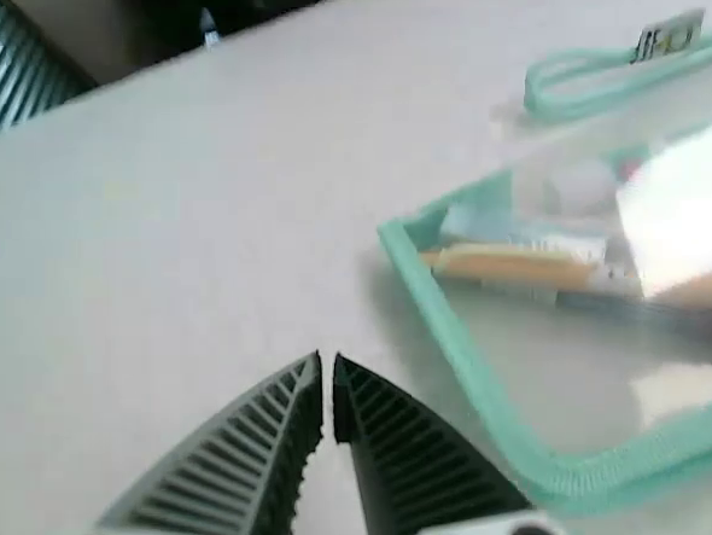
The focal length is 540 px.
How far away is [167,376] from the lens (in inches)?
9.67

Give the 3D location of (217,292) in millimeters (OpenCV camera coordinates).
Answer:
(-66, 12, 262)

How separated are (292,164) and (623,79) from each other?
0.165 meters

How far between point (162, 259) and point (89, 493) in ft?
0.379

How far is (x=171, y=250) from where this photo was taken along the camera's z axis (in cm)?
29.0

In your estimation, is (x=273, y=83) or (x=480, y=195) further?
(x=273, y=83)

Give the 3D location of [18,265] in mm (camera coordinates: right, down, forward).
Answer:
(-207, -2, 336)

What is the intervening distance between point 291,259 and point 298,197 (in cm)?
3.8

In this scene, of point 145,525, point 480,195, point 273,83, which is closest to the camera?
point 145,525

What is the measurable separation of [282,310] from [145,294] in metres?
0.085

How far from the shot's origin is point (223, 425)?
0.104 meters

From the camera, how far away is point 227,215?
0.949ft

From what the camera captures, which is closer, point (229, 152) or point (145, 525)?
point (145, 525)

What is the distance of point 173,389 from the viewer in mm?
240

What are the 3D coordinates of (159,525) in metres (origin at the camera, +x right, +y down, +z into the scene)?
(-0.029, 0.038, 0.082)

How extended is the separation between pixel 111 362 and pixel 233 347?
2.65 inches

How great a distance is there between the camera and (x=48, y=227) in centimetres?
34.6

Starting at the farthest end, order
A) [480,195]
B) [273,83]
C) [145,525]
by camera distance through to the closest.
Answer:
[273,83]
[480,195]
[145,525]

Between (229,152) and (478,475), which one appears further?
(229,152)

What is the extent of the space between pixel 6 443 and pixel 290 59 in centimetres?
26.5

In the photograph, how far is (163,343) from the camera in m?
0.257

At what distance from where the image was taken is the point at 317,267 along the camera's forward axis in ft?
0.810

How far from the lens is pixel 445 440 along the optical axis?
4.05 inches
